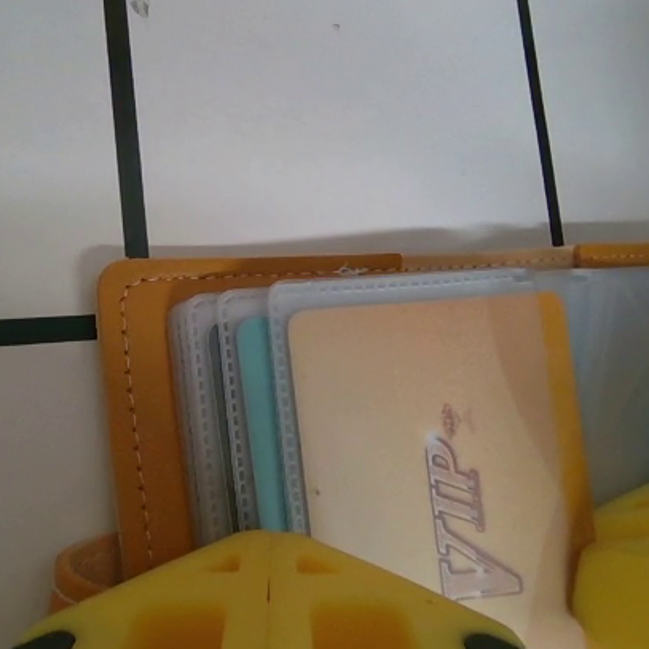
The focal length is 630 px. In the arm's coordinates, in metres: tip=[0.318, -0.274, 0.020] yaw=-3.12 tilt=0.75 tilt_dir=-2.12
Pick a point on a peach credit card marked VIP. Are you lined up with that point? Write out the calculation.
Peach credit card marked VIP: at (445, 466)
Going straight down, the gripper lands at: (235, 549)
Error right in the image ~ 0.029 m
Error up in the image ~ 0.013 m
Image right, in the arm's axes = (cos(yaw), sin(yaw)) = (cos(-3.12), sin(-3.12)) = (-1.000, -0.022)
Image up, in the arm's axes = (-sin(yaw), cos(yaw)) = (0.022, -1.000)
Move = error right * image right + error up * image up = 0.029 * (-1.000, -0.022) + 0.013 * (0.022, -1.000) = (-0.029, -0.014) m
New position = tip + move = (0.318, -0.274) + (-0.029, -0.014) = (0.289, -0.288) m
Length of the move = sqrt((-0.029)**2 + (-0.014)**2) = 0.032 m
Lined up (within 0.02 m)? 0.032 >= 0.02, so no
